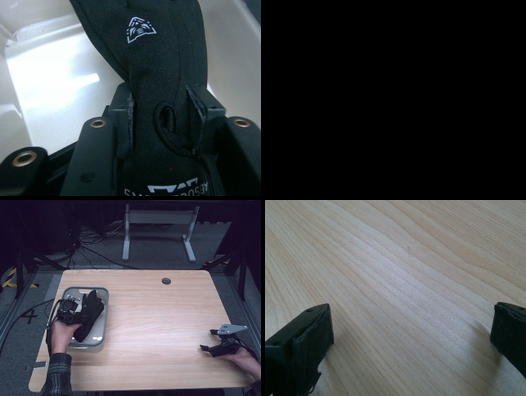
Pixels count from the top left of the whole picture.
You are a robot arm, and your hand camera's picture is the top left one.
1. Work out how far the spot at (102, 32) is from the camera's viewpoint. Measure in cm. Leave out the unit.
10.4
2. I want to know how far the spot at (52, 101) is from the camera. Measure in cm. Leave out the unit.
17.0
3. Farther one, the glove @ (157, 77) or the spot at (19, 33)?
spot at (19, 33)
